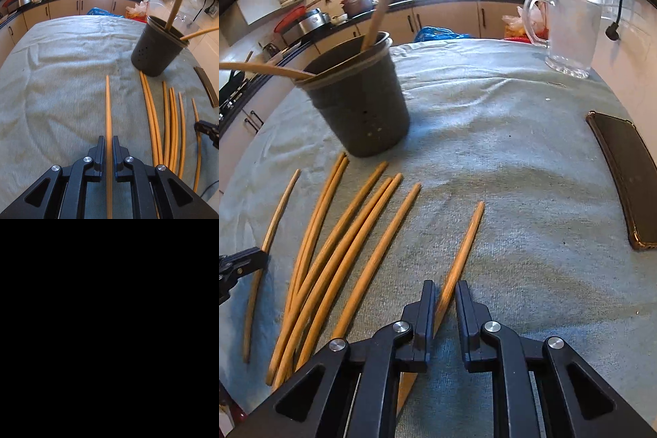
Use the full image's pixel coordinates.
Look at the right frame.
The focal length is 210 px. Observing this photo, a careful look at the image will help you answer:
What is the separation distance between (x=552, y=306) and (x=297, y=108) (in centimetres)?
48.8

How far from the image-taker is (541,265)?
4.85 inches

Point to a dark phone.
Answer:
(631, 178)

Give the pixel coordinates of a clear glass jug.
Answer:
[567, 36]

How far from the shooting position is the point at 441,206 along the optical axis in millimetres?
152

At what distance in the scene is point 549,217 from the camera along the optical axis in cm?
13.5

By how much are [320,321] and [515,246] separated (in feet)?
0.504

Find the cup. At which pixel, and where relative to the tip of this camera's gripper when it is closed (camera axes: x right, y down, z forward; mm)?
(362, 108), offset (-63, -132, 10)

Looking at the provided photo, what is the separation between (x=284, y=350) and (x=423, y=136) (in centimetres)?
23.2

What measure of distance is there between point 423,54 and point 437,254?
1.153 ft

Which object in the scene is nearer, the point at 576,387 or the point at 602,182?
the point at 576,387

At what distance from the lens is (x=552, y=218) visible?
135 mm

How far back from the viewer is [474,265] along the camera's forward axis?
0.131m

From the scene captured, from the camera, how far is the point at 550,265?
0.400 ft

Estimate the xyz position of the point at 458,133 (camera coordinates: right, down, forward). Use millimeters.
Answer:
(19, -79, 181)

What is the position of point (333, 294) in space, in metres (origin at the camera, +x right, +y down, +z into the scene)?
(-0.079, 0.054, 0.133)

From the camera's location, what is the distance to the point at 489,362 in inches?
2.47

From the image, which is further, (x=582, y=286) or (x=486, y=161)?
(x=486, y=161)

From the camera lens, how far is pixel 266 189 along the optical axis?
20.6 centimetres
